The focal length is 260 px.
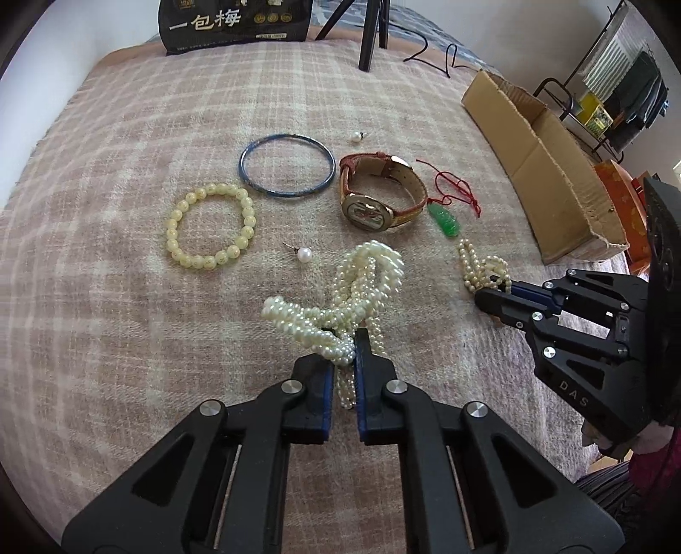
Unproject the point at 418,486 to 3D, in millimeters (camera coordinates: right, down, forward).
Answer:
(17, 48, 41)

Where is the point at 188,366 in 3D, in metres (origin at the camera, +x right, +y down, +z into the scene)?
(-0.080, 0.051, 0.113)

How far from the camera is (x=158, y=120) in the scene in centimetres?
17.0

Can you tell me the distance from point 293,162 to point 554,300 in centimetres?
20.3

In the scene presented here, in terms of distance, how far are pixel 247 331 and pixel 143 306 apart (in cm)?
6.6

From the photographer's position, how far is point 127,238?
127 millimetres

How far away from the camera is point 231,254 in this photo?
13.8 centimetres

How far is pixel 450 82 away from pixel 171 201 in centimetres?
42.2

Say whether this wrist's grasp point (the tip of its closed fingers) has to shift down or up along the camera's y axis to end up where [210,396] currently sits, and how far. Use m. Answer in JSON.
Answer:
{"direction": "down", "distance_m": 0.031}

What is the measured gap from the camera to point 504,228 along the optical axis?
196 mm

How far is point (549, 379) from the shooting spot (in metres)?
0.09

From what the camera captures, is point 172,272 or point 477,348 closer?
point 172,272

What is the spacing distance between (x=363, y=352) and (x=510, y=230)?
0.609 ft

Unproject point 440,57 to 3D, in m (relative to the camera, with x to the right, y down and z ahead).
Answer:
(0.202, -0.431, 0.377)

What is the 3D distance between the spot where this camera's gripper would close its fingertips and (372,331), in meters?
0.02

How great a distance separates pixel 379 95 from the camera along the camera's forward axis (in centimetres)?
24.3

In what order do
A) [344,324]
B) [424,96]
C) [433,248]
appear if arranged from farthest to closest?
1. [424,96]
2. [433,248]
3. [344,324]

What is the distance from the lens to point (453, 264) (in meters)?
0.17

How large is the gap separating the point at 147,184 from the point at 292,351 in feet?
0.51

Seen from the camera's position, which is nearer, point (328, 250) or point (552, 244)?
point (328, 250)

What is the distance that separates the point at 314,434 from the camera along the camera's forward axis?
6.5 centimetres

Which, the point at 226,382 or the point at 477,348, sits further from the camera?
the point at 477,348

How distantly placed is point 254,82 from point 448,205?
0.751 ft

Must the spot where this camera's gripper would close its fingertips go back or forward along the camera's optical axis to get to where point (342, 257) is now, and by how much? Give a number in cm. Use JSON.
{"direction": "forward", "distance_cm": 2.4}

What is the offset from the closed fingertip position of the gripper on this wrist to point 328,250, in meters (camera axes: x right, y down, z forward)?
(-0.008, -0.046, 0.024)

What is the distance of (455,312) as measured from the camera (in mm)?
156

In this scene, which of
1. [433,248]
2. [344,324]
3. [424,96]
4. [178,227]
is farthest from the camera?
[424,96]
